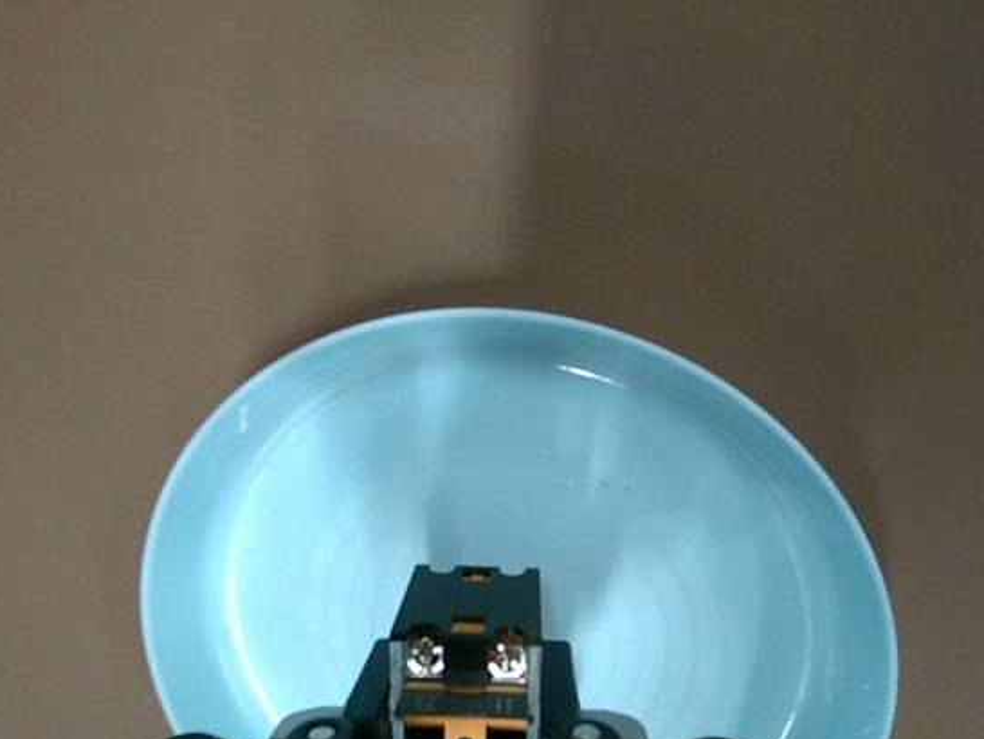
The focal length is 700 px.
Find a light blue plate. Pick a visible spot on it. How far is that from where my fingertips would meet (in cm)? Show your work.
Where the fingertips would meet: pixel (469, 704), depth ~ 16.4 cm
Light blue plate: pixel (514, 440), depth ~ 16.2 cm
Ahead = object depth - fingertip depth = 16.2 - 16.4 = -0.2 cm
Right of the fingertips ~ 1.0 cm
Down from the fingertips ~ -6.2 cm
Distance = sqrt(ahead**2 + right**2 + down**2) = sqrt((-0.2)**2 + 1.0**2 + (-6.2)**2) = 6.3 cm
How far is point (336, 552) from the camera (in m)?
0.18
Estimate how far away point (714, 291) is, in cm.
15.2
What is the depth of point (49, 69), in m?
0.16
